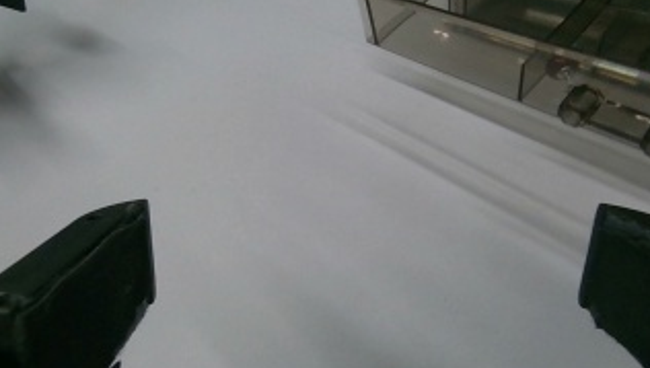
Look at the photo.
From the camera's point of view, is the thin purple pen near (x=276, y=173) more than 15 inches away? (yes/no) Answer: This photo doesn't show any thin purple pen.
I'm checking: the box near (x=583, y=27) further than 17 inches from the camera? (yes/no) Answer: No.
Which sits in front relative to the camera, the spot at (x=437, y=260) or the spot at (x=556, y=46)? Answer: The spot at (x=556, y=46).
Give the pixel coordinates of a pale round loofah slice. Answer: This photo doesn't show any pale round loofah slice.
